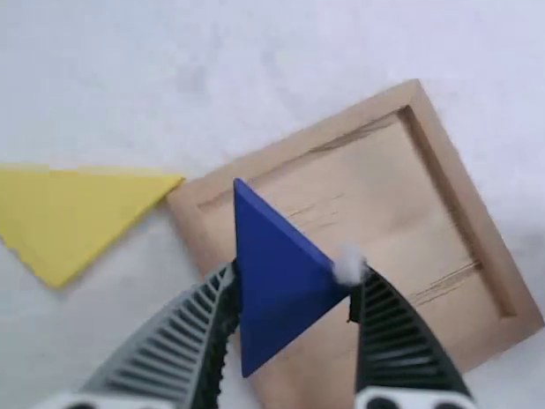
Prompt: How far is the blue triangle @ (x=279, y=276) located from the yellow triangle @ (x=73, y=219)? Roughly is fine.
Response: 10 centimeters

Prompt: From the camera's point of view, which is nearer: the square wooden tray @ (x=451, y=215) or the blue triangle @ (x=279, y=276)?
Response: the blue triangle

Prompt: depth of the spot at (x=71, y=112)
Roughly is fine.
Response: 18 centimeters

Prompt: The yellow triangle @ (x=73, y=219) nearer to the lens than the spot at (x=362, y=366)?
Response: no

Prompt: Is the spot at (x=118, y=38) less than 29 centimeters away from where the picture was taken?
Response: yes

